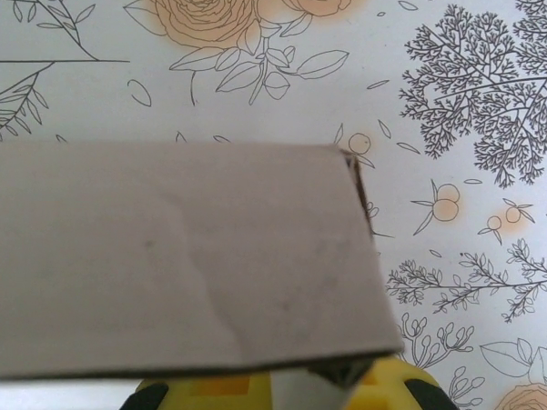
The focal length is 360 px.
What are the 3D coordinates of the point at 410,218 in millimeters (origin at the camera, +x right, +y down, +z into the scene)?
(54, 5, 138)

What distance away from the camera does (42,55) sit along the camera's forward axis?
12.0 cm

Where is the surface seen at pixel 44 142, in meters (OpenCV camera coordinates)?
(-0.078, -0.021, 0.121)

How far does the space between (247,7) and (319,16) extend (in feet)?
0.087

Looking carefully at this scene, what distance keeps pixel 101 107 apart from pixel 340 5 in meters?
0.093

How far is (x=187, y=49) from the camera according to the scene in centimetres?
12.5

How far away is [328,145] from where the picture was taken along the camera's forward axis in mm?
132

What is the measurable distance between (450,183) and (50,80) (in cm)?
15.0

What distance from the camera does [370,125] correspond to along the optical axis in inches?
5.27

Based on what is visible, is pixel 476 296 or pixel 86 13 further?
pixel 476 296

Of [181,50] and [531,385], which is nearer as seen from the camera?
[181,50]

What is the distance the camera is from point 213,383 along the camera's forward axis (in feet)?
0.237

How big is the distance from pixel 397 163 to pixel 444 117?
2.6cm

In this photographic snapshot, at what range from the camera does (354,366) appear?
0.071m

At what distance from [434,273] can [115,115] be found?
0.133 m

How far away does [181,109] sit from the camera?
0.413ft

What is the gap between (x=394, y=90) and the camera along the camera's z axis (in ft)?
0.440

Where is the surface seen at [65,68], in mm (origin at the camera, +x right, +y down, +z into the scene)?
(-70, -46, 121)

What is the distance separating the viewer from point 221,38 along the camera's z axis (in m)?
0.126

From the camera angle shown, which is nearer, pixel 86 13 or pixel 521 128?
pixel 86 13

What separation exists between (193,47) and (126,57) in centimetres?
2.3
